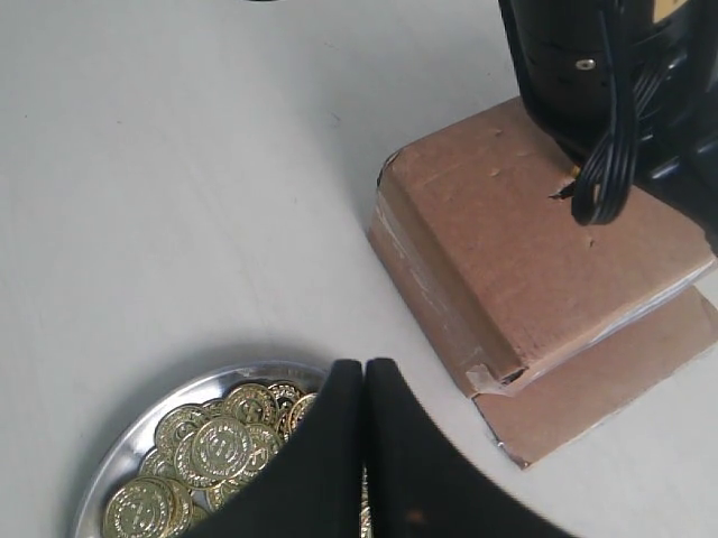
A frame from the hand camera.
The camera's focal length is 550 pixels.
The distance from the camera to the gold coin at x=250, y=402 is 34 cm.
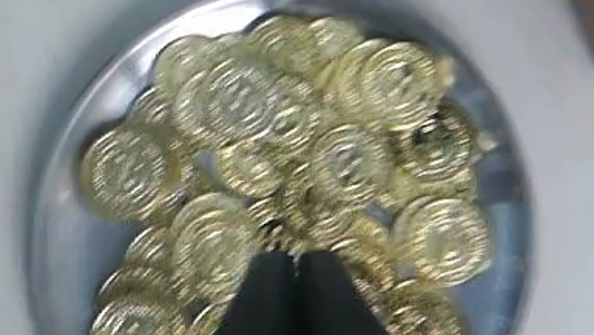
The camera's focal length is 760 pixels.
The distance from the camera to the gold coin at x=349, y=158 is 32 cm.
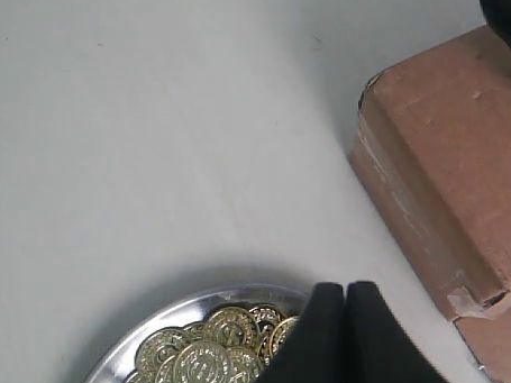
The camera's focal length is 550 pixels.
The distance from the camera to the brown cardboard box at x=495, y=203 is 28 cm.
